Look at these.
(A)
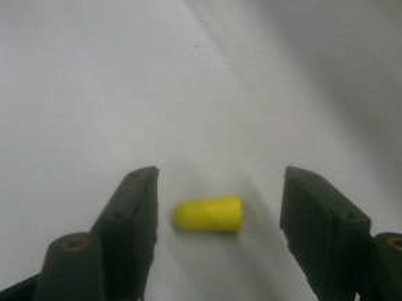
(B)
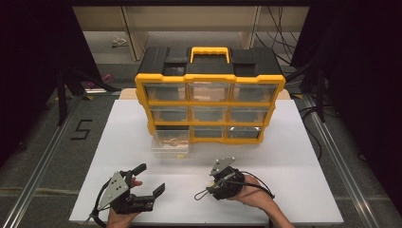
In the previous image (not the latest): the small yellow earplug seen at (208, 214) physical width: 1.2 cm
